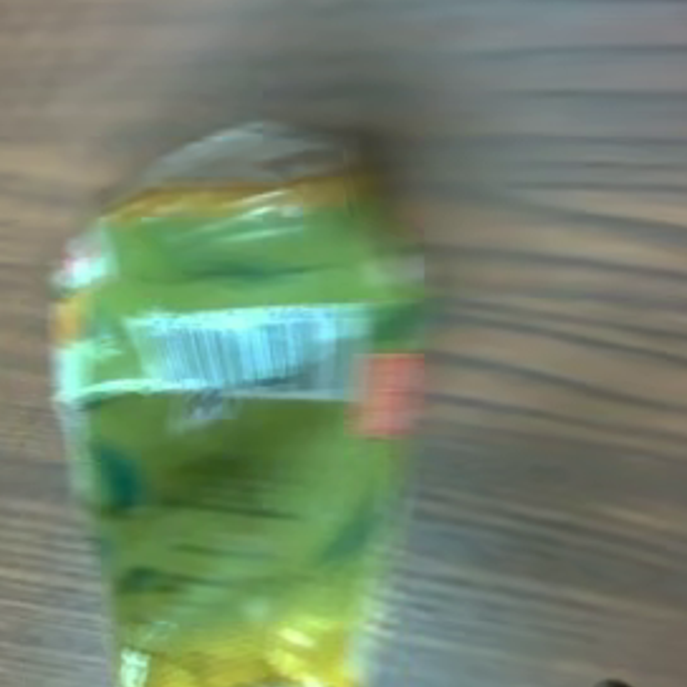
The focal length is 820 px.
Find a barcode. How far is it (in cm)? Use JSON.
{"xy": [258, 352], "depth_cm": 14.1}
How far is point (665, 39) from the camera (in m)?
0.156
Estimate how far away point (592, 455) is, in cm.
18.6
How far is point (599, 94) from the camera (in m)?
0.161
